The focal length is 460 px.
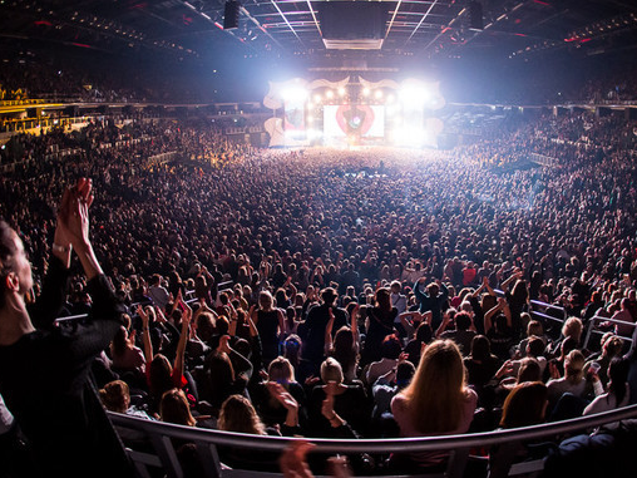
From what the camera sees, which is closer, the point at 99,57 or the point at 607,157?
the point at 607,157

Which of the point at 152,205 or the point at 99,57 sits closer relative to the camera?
the point at 152,205

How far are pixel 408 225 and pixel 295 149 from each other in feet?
105

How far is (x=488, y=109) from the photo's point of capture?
4434 cm

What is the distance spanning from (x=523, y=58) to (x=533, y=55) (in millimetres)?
1821

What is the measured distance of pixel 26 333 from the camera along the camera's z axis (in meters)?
1.74

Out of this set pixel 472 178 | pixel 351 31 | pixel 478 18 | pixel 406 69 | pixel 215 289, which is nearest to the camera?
pixel 215 289

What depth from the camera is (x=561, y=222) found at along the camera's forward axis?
13850mm

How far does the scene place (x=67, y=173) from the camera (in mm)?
20634

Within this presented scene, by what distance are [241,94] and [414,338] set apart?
152 ft

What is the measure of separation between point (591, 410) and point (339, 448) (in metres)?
2.04

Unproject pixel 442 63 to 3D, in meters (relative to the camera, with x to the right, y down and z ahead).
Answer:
(11.87, -16.78, 43.52)

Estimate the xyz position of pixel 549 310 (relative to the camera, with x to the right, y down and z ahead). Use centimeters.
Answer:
(401, 124, 773)

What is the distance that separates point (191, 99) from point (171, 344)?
39713mm

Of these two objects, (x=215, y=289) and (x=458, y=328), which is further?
(x=215, y=289)

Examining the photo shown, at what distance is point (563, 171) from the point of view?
2619 cm

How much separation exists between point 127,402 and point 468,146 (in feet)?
142

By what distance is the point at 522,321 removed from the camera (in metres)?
6.27

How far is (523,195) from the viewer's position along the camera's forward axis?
64.3ft

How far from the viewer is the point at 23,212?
46.1 ft

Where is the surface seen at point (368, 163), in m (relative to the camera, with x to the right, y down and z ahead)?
(3.46, -5.16, 31.66)

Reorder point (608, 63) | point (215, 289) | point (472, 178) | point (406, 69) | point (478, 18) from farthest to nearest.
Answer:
point (406, 69) > point (608, 63) > point (472, 178) > point (478, 18) > point (215, 289)

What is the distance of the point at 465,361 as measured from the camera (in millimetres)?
3890
